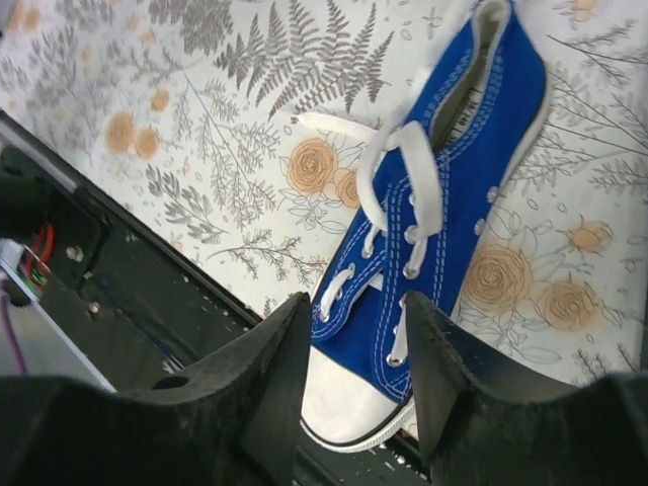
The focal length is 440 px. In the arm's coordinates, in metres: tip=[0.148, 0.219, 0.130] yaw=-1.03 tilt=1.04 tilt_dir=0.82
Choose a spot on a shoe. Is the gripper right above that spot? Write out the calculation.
Shoe: pixel (455, 151)
Where the gripper would land: (449, 297)
Error right in the picture ≈ 0.020 m
Error up in the picture ≈ 0.070 m
Picture right, in the arm's axes = (cos(yaw), sin(yaw)) = (cos(-1.03), sin(-1.03)) = (0.515, -0.857)
Picture up, in the arm's axes = (-sin(yaw), cos(yaw)) = (0.857, 0.515)
Move = error right * picture right + error up * picture up = 0.020 * (0.515, -0.857) + 0.070 * (0.857, 0.515) = (0.070, 0.019) m
New position = tip + move = (0.148, 0.219) + (0.070, 0.019) = (0.218, 0.238) m
Length of the move = sqrt(0.070^2 + 0.019^2) = 0.073 m
Lined up (within 0.02 m)? 0.073 >= 0.02, so no
